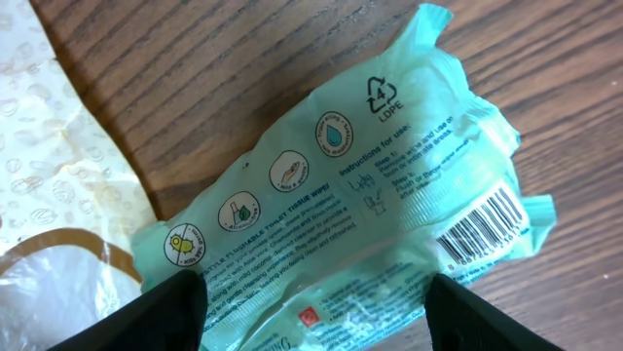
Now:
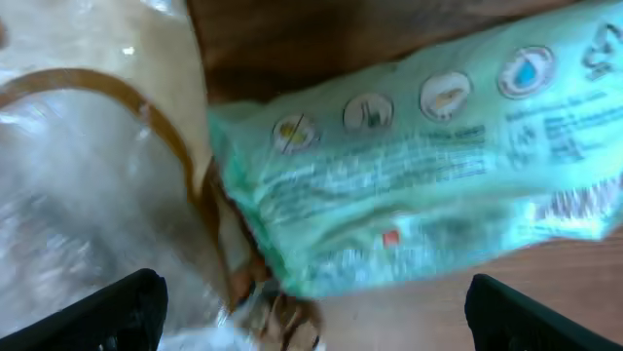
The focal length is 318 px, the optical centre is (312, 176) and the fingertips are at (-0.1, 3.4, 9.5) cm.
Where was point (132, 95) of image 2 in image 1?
[96, 241]
